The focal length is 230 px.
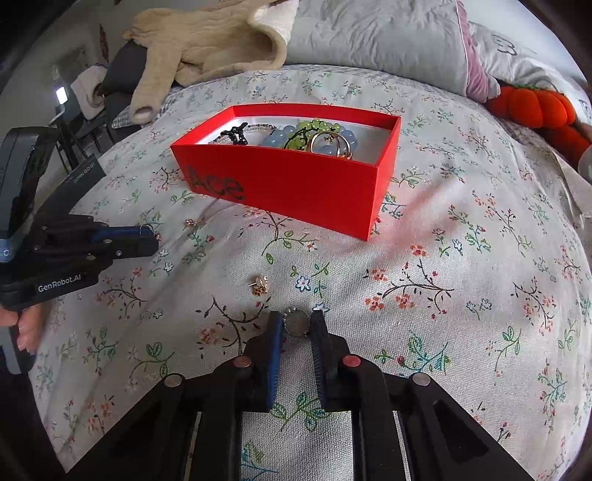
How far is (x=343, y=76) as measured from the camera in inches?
13.18

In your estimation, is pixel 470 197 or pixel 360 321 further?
pixel 470 197

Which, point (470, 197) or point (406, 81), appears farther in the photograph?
point (406, 81)

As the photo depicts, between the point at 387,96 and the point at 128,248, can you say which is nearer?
the point at 128,248

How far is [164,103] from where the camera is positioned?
570 mm

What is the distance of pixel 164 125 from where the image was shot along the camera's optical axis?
36.0cm

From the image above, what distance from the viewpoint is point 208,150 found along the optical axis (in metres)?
0.145

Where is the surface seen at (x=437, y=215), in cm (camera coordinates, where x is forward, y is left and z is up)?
(15.5, -11.1, 3.6)

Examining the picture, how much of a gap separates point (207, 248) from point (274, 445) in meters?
0.130

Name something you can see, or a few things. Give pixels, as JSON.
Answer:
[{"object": "silver ring", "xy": [296, 321]}]

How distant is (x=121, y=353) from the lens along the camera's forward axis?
109 mm

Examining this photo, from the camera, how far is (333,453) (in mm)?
75

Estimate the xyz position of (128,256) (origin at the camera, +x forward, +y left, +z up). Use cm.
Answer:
(14.1, 12.9, 0.3)

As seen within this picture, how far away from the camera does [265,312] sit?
0.124 metres

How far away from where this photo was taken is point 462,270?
124mm

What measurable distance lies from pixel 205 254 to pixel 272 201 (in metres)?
0.061

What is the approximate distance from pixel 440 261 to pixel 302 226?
97mm

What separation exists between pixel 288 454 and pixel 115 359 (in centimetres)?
12.5
